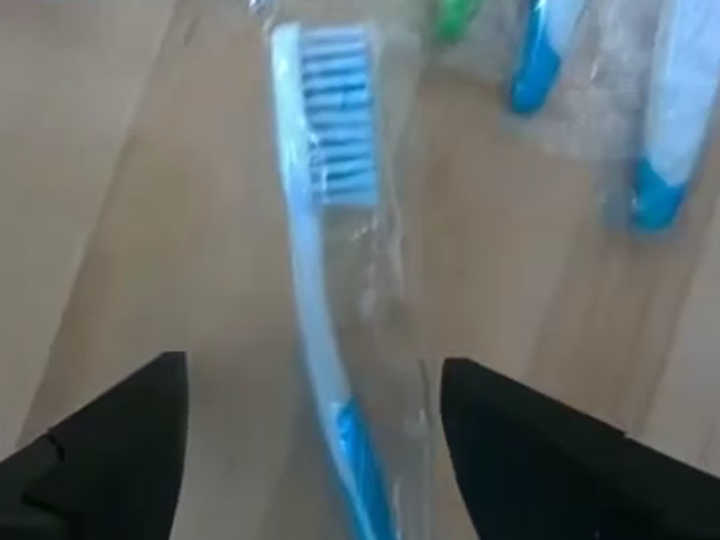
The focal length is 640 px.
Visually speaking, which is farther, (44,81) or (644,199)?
(644,199)

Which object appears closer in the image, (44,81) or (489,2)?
(44,81)

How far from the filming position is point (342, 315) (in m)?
0.126

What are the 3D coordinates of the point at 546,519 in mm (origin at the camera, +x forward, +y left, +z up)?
(79, -22, -30)

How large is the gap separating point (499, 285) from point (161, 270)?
71 millimetres

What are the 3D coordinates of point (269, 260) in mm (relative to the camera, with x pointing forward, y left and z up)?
(119, 17, 2)

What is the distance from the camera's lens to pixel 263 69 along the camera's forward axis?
116 millimetres

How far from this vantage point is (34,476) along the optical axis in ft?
0.197

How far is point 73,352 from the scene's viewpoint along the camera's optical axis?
0.346 ft

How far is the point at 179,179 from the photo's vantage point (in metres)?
0.111

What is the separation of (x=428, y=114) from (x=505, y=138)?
0.018 m

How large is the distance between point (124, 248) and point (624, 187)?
108mm

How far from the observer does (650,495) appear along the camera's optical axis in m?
0.066

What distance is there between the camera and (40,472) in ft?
0.201

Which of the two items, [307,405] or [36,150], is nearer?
[36,150]

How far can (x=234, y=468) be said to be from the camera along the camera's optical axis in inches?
4.68

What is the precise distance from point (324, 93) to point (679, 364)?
0.108 meters

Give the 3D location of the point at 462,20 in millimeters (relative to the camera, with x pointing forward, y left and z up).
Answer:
(128, -19, 48)

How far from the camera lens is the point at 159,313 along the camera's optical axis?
0.111 metres

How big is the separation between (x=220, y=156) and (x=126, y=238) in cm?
2.3

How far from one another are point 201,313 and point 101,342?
0.061 ft
